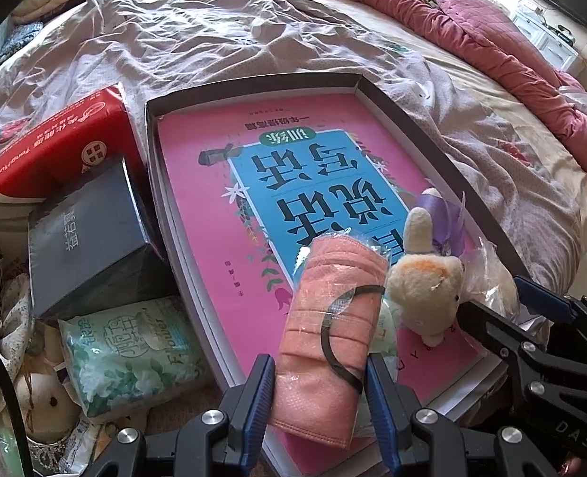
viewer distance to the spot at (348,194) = 21.7 cm
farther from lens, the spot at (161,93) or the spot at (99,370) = The spot at (161,93)
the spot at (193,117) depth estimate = 23.5 cm
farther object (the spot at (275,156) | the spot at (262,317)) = The spot at (275,156)
